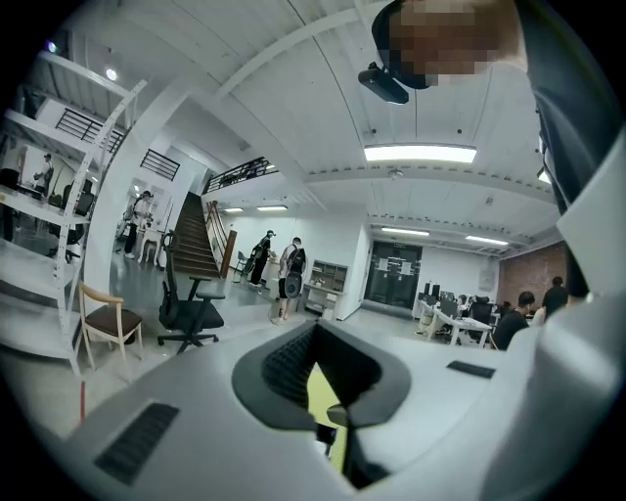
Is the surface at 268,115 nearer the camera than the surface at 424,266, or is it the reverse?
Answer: The surface at 268,115.
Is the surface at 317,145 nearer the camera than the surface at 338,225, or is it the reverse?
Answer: The surface at 317,145.
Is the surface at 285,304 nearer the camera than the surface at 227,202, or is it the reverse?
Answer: The surface at 285,304.
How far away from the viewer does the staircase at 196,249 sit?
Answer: Approx. 3.19 metres.
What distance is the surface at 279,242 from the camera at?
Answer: Approx. 4.16 metres.
